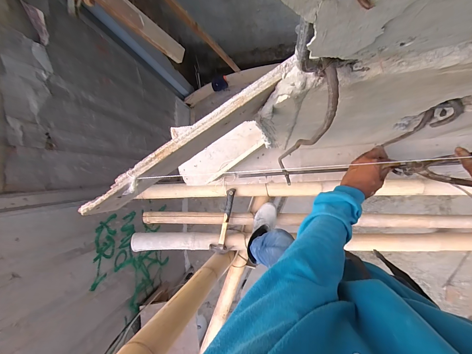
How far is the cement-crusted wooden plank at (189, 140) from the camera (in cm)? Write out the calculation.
Edges: (80, 213), (294, 64)
True size ≈ 27.9 cm
Apparent size = √((294 − 80)² + (213 − 64)²) = 261 px
Focal length ≈ 240 px
Distance = focal length × true size / apparent size = 240 × 27.9 / 261 = 25.7 cm
